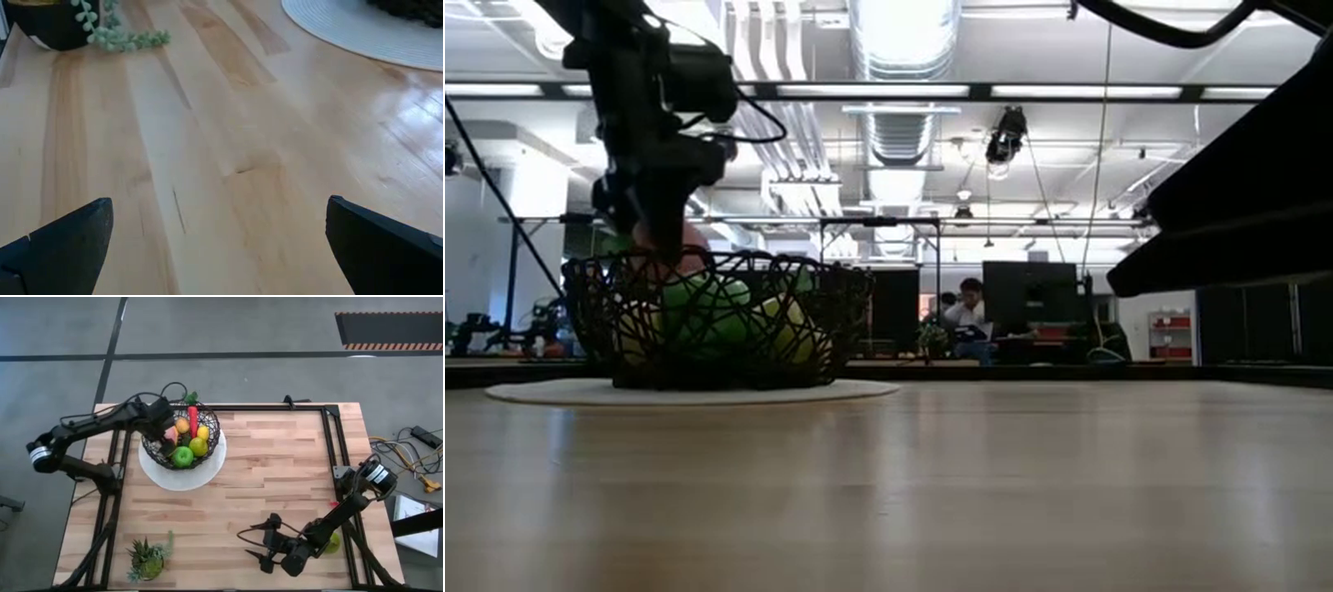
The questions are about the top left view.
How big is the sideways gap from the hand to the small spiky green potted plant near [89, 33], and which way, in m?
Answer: 0.132 m left
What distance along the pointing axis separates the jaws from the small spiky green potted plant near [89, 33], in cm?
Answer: 26.6 cm
